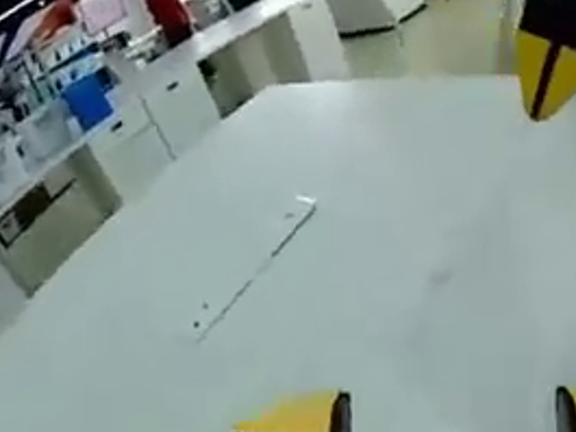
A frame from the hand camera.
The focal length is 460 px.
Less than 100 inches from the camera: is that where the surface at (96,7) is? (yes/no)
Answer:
No.
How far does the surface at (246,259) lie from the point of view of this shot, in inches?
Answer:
Around 27.8 inches.
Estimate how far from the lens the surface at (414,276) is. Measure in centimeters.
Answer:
Around 51.7 centimeters.
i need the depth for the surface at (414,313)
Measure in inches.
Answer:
Around 18.8 inches.
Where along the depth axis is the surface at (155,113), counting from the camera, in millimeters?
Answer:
Around 2528 millimeters.
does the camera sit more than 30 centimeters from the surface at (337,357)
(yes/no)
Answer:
Yes.
